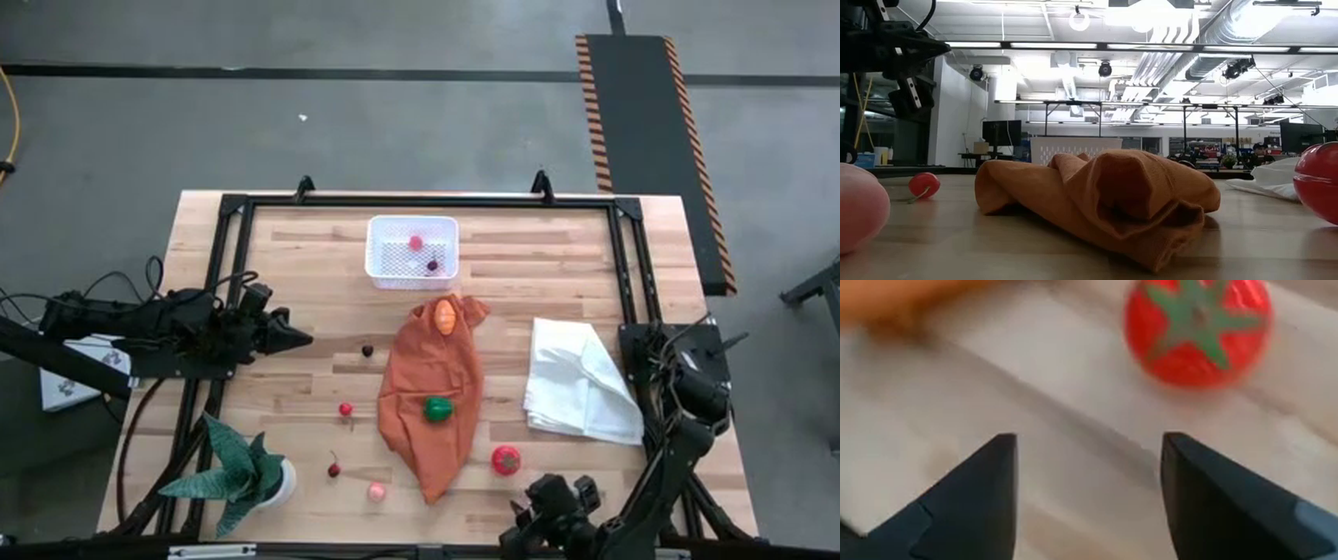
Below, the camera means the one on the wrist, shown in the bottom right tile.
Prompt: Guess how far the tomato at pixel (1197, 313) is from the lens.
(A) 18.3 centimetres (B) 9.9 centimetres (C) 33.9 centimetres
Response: (A) 18.3 centimetres

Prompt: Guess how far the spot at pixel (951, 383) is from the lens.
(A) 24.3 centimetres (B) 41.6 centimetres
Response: (A) 24.3 centimetres

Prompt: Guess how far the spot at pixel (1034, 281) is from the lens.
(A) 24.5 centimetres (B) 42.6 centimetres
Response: (A) 24.5 centimetres

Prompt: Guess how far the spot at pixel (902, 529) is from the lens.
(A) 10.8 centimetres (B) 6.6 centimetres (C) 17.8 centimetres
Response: (B) 6.6 centimetres

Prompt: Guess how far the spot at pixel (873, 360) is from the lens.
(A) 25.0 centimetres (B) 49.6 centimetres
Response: (A) 25.0 centimetres

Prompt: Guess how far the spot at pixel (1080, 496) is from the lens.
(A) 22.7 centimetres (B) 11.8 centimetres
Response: (A) 22.7 centimetres

